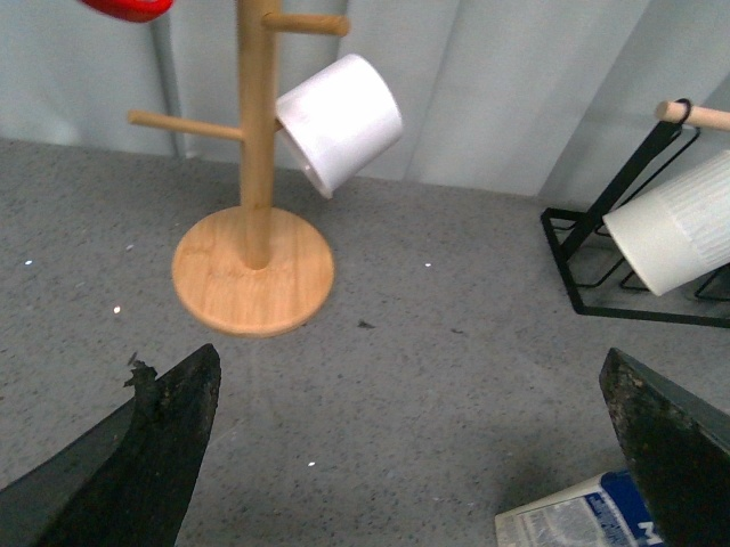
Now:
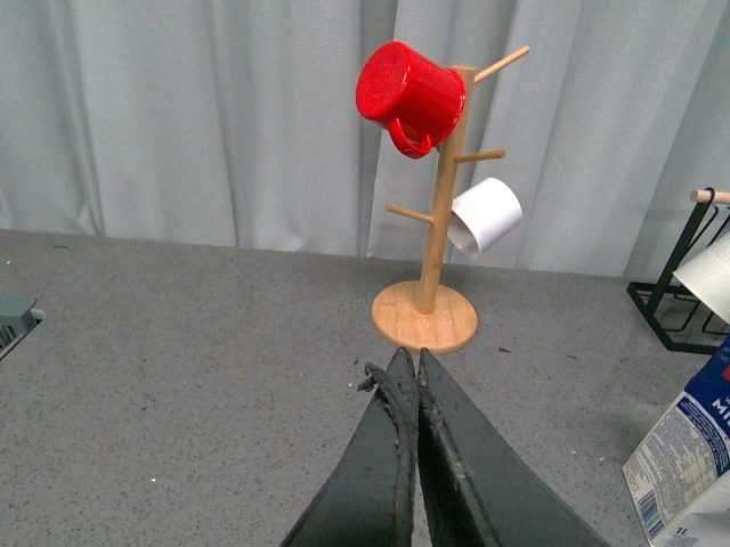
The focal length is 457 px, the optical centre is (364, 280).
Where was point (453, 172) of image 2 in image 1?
[266, 48]
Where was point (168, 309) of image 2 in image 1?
out of view
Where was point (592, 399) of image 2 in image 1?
[473, 403]
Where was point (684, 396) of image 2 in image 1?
[598, 491]
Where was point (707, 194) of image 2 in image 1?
[680, 109]
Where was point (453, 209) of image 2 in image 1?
[278, 115]
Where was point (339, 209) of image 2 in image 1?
[124, 80]
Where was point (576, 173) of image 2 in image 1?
[499, 48]
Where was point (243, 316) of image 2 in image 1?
out of view
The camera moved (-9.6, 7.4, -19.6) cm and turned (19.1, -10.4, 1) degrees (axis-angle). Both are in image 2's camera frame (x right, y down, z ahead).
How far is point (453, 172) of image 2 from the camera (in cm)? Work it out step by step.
Same point in image 1: (266, 48)
Lens distortion: small
With the camera's turn undone = (266, 48) rotated by (-19.1, 10.4, -1) degrees = (354, 221)
Parallax in x = 354 - 453 = -99 px
Pixels from centre = 354 - 364 = -10 px
Depth = (focal length * move right - pixels from centre * move ahead) / parallax = (457 * (-9.6) - (-10) * (-19.6)) / (-99) = (-4387.2 - 196) / (-99) = -4583.2 / (-99) = 46.3 cm
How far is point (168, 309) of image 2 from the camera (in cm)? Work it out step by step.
Same point in image 1: out of view, so can't triangulate
Depth ≈ 55.8 cm
